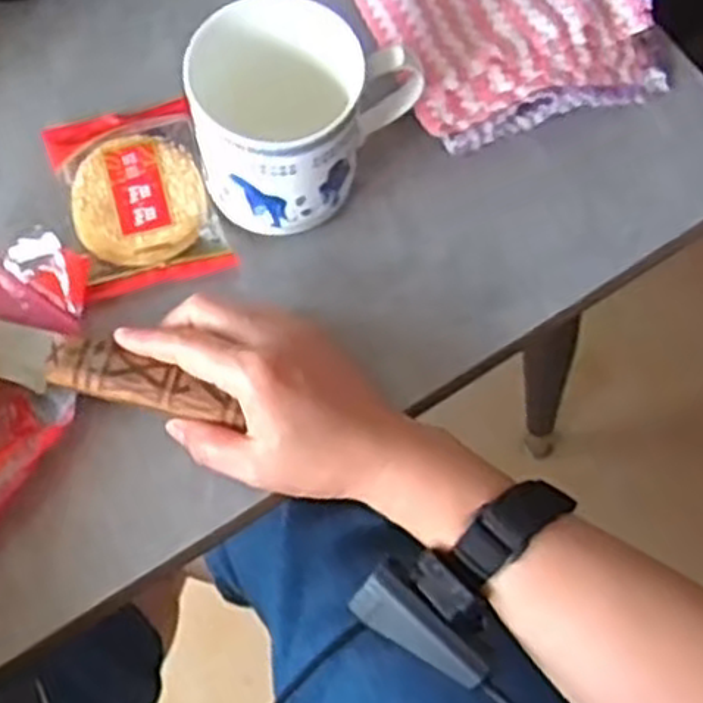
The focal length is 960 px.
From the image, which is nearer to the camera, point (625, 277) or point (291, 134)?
point (291, 134)

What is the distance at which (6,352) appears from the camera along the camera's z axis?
48.4 centimetres

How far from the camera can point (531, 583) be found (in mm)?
426

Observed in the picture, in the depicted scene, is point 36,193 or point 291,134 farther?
point 36,193

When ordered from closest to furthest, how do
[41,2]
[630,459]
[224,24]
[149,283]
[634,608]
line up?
[634,608]
[224,24]
[149,283]
[41,2]
[630,459]

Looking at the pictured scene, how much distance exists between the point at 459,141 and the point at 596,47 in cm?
9.1

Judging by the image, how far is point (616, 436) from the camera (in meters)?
1.214

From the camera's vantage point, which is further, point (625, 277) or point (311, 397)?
point (625, 277)

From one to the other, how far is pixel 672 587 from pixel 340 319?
222 mm

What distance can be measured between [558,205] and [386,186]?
0.324ft

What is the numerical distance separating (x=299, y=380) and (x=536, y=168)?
21.2 centimetres

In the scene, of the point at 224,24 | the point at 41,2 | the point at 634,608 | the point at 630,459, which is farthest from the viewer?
the point at 630,459

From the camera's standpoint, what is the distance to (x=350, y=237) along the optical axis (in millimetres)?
551

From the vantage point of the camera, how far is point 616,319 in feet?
3.988

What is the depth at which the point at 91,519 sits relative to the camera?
480 mm

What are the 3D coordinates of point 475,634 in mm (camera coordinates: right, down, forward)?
(59, 135, 459)

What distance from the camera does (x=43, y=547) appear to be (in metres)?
0.470

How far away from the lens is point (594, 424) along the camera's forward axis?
1.207 meters

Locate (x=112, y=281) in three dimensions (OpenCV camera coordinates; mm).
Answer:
(-128, -37, 512)

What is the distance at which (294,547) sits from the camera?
621 millimetres

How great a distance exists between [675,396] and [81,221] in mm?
889

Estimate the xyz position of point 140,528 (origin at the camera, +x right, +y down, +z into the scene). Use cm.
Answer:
(-10.7, 9.0, 48.2)

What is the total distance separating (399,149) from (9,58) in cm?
23.9
